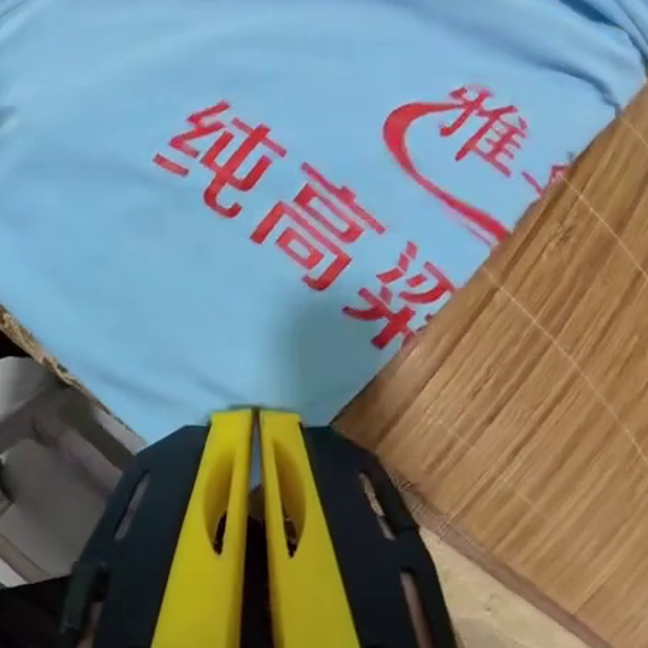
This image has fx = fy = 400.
Is the surface at x=370, y=157 out past 300mm from the camera? -> No.
Is the surface at x=74, y=188 out past 100mm from the camera? -> Yes.
Is the surface at x=533, y=574 out past 90mm from the camera? -> Yes.
Is the surface at x=59, y=205 out past 80mm from the camera? -> Yes.
Is the surface at x=272, y=254 out past 400mm from the camera? -> No.
